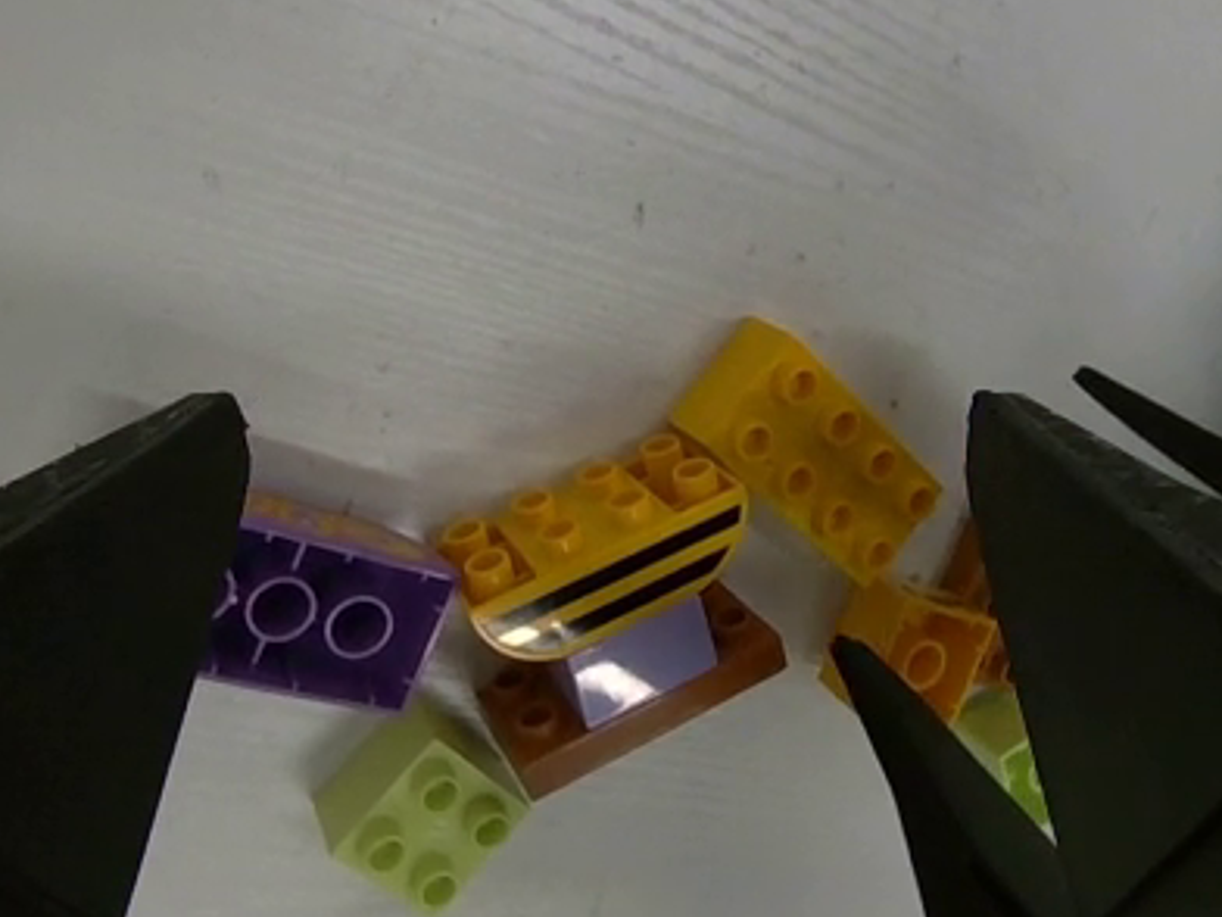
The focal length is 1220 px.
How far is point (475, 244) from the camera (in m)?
0.25
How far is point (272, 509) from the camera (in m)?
0.23
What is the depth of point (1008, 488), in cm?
13.4
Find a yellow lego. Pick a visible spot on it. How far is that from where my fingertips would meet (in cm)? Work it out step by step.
Where the fingertips would meet: at (596, 419), depth ≈ 14.9 cm
Yellow lego: at (771, 410), depth ≈ 27.1 cm
Forward = object depth − fingertip depth = 27.1 − 14.9 = 12.2 cm
Right of the fingertips ≈ 3.4 cm
Down from the fingertips ≈ 1.1 cm
Total distance = √(forward² + right² + down²) = √(12.2² + 3.4² + 1.1²) = 12.7 cm
